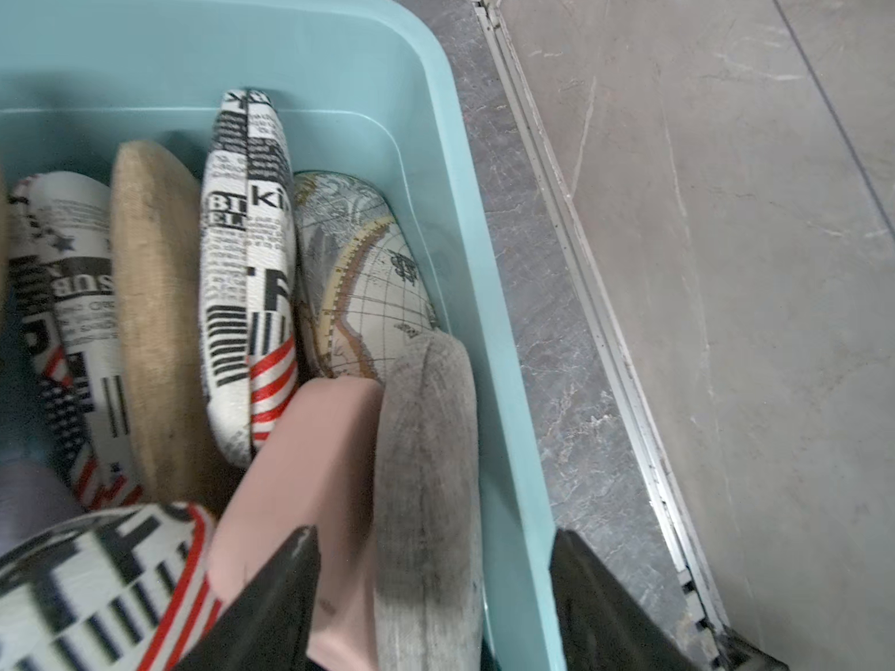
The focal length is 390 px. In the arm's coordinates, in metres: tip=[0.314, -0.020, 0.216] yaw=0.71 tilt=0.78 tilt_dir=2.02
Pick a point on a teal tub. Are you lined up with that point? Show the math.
Teal tub: pixel (82, 64)
Going straight down, the gripper lands at: (431, 537)
Error right in the picture ≈ -0.142 m
Error up in the picture ≈ 0.163 m
Picture right, in the arm's axes = (cos(yaw), sin(yaw)) = (cos(0.71), sin(0.71)) = (0.758, 0.652)
Picture up, in the arm's axes = (-sin(yaw), cos(yaw)) = (-0.652, 0.758)
Move = error right × picture right + error up × picture up = -0.142 × (0.758, 0.652) + 0.163 × (-0.652, 0.758) = (-0.214, 0.031) m
Target = tip + move = (0.314, -0.020) + (-0.214, 0.031) = (0.100, 0.011) m
Distance to move = √((-0.214)² + 0.031²) = 0.216 m
Lined up (within 0.02 m)? 0.216 ≥ 0.02, so no
